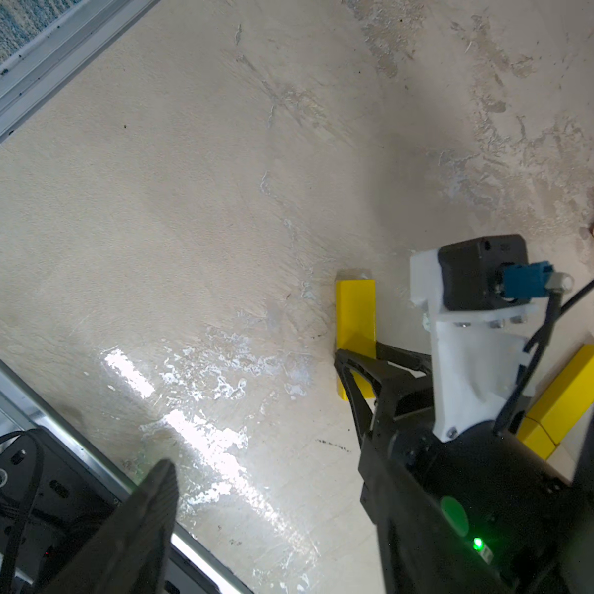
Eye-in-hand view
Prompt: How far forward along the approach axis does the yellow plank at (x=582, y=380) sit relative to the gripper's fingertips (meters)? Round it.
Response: Roughly 0.17 m.

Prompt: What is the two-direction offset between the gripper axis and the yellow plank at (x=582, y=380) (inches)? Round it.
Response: The gripper should go 11 in right and 5 in down.

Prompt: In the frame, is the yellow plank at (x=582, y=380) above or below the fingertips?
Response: In the frame, the yellow plank at (x=582, y=380) is above the fingertips.

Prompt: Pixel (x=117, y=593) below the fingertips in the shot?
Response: Yes.

